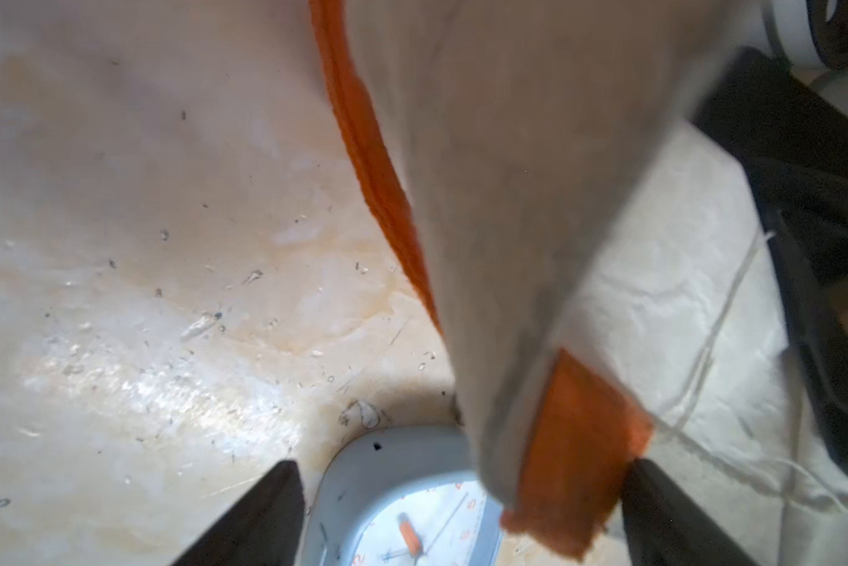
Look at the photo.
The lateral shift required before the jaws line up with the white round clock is 2.6 cm left.
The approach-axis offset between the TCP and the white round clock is 5.1 cm.
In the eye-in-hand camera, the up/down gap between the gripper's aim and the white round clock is 9.8 cm down.
